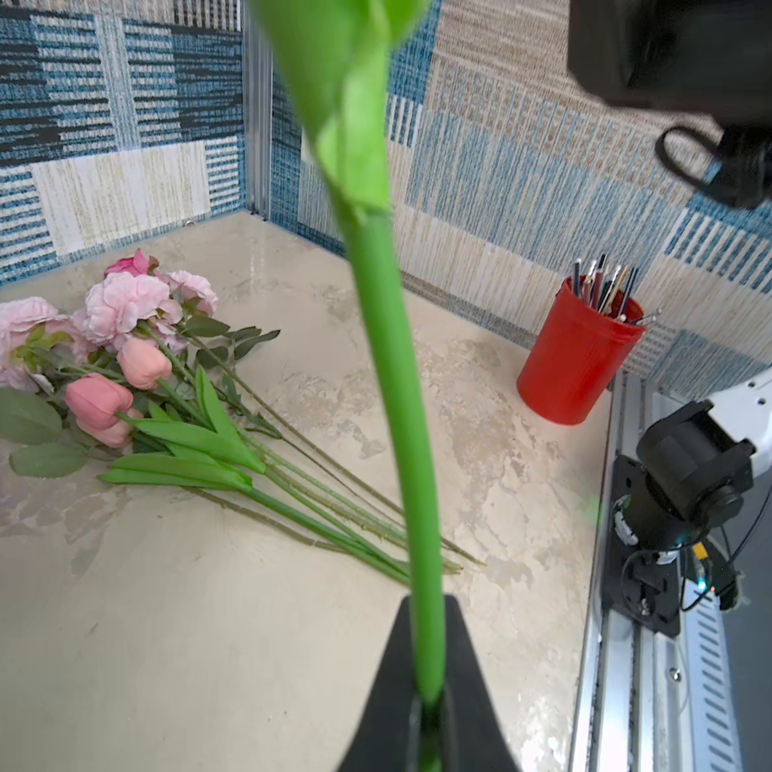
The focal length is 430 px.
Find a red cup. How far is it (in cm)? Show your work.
Location: (581, 349)
Endpoints: (536, 412), (599, 314)
Size in pixels = sqrt((599 - 536)**2 + (412 - 314)**2) = 117 px
Actual size ~ 15.1 cm
Distance from the camera = focal length * actual size / size in pixels = 430 * 15.1 / 117 = 55.5 cm
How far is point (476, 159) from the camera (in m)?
0.655
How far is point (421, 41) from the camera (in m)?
0.611
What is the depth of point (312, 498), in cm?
40.7
